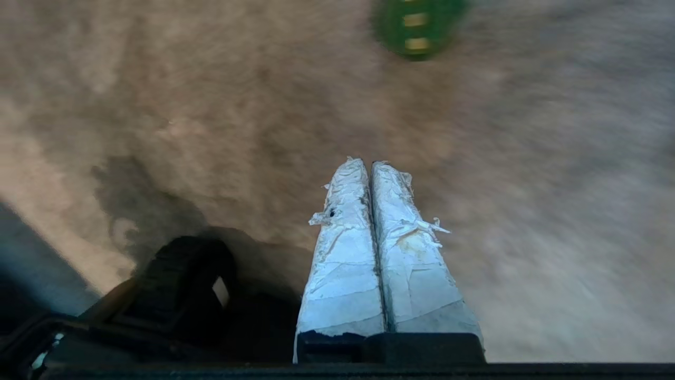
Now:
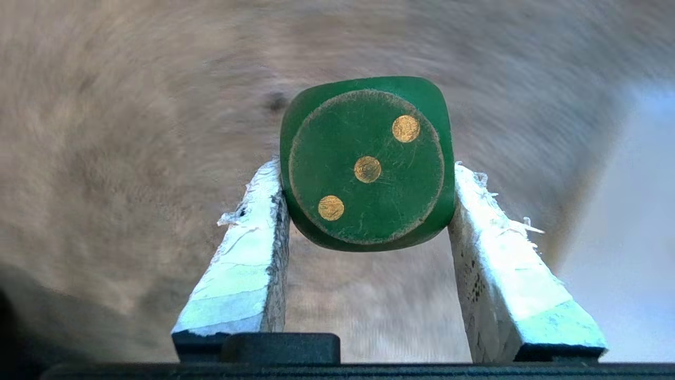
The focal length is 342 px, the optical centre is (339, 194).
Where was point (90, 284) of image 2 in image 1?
[286, 232]
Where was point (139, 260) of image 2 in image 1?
[318, 205]
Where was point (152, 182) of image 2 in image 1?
[320, 141]
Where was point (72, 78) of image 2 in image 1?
[252, 76]
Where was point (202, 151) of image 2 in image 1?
[354, 105]
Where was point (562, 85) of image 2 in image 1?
out of view
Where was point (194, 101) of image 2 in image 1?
[342, 65]
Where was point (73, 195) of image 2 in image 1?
[265, 166]
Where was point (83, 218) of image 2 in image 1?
[274, 181]
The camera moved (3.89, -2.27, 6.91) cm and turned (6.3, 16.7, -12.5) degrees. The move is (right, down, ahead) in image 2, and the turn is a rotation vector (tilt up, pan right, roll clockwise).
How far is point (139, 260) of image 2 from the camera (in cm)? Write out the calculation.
Same point in image 1: (318, 205)
Lens distortion: small
Without the rotation = (318, 205) rotated by (-6.3, -16.7, 12.5) degrees = (207, 228)
Parallax in x = 207 - 139 = 68 px
Pixels from centre = 207 - 339 = -132 px
Depth = (focal length * move right - pixels from centre * move ahead) / parallax = (342 * 3.89 - (-132) * 6.91) / 68 = (1330.38 - (-912.12)) / 68 = 2242.5 / 68 = 33.0 cm
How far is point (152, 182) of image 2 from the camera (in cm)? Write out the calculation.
Same point in image 1: (320, 141)
Lens distortion: small
Without the rotation = (320, 141) rotated by (-6.3, -16.7, 12.5) degrees = (226, 163)
Parallax in x = 226 - 152 = 74 px
Pixels from centre = 226 - 339 = -113 px
Depth = (focal length * move right - pixels from centre * move ahead) / parallax = (342 * 3.89 - (-113) * 6.91) / 74 = (1330.38 - (-780.83)) / 74 = 2111.21 / 74 = 28.5 cm
